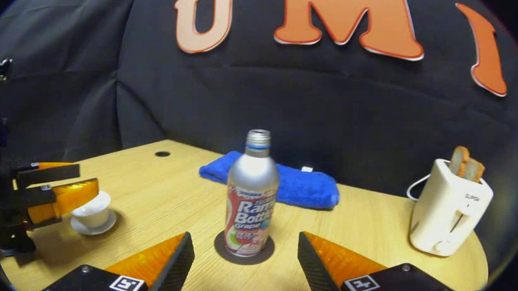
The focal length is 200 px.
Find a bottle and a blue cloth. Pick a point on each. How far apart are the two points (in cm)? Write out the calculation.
Bottle: at (255, 172), depth ≈ 19.1 cm
Blue cloth: at (307, 189), depth ≈ 39.5 cm
Gap in the image plane ≈ 13.7 cm
Depth gap = 39.5 - 19.1 = 20.4 cm
Straight-line distance = √(gap in the image plane² + depth gap²) = √(13.7² + 20.4²) = 24.6 cm
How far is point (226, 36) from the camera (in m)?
0.46
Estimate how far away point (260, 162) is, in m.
0.20
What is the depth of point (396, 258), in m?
0.20
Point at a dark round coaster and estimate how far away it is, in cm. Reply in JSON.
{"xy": [255, 259], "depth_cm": 23.4}
